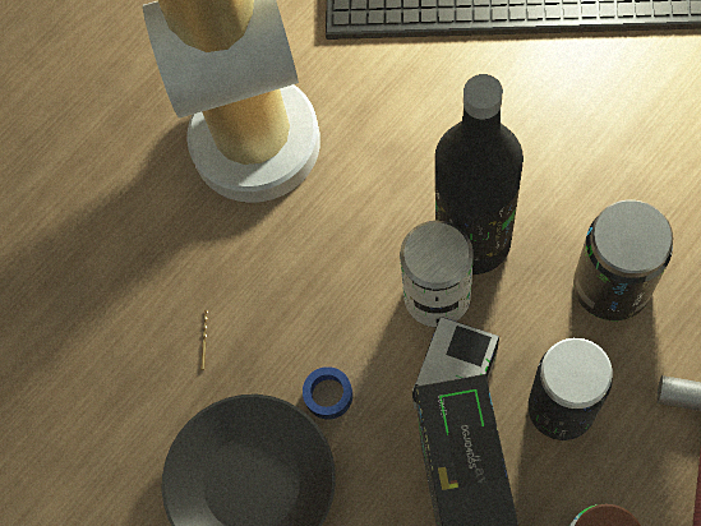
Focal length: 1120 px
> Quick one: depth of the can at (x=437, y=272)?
Around 100 centimeters.
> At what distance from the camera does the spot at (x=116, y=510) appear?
107 centimeters.
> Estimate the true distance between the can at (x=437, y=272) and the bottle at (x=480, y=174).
Best guess: 11 centimeters.
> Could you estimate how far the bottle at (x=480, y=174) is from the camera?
It's 93 centimeters away.
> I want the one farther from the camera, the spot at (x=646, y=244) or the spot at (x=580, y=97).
The more distant is the spot at (x=580, y=97).
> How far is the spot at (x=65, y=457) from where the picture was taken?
About 109 centimeters.
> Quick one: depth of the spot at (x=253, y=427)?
Somewhere near 108 centimeters.
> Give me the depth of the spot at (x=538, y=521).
It's roughly 103 centimeters from the lens.
